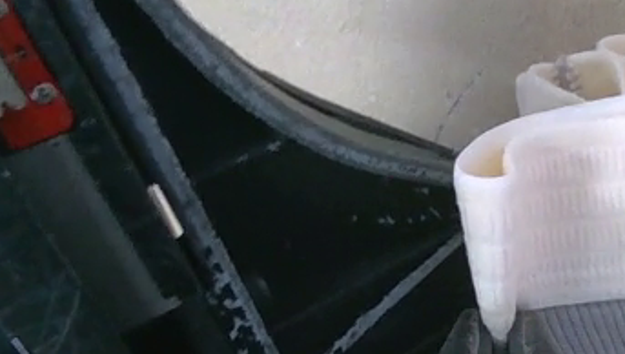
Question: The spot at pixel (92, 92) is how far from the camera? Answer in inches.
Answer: 4.1 in

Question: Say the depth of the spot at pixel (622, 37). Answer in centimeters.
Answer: 17.7 cm

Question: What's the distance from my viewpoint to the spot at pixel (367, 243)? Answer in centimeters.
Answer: 14.2 cm

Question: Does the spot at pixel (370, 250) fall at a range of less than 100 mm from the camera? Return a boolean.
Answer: false

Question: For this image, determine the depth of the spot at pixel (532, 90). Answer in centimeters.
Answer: 17.2 cm

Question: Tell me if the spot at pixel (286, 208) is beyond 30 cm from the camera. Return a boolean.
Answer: false

